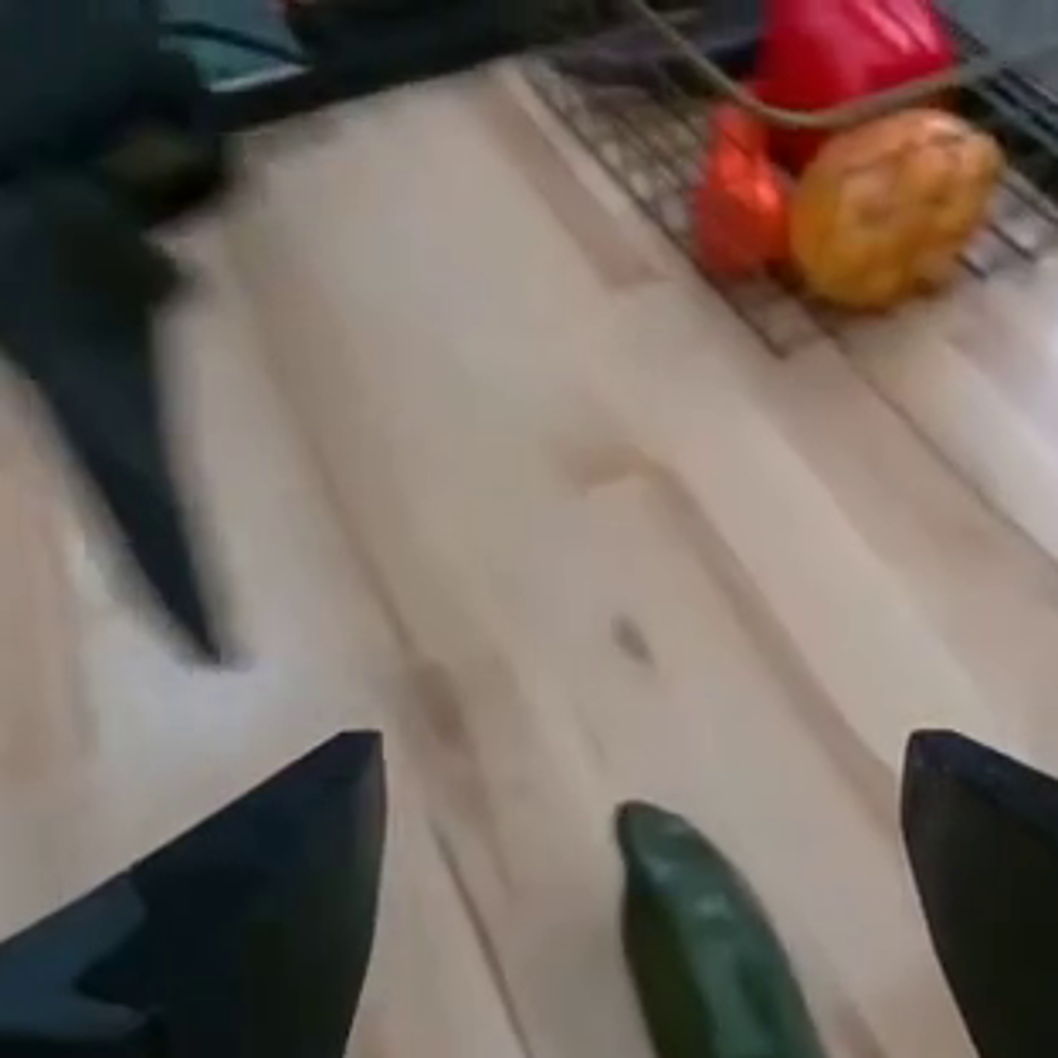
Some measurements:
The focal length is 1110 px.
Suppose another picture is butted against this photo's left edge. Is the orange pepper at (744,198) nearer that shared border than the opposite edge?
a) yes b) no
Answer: b
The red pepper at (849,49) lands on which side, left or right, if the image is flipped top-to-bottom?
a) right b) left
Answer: a
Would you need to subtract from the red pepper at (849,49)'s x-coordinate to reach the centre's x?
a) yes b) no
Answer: a
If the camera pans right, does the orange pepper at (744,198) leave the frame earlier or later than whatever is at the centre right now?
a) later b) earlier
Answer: a
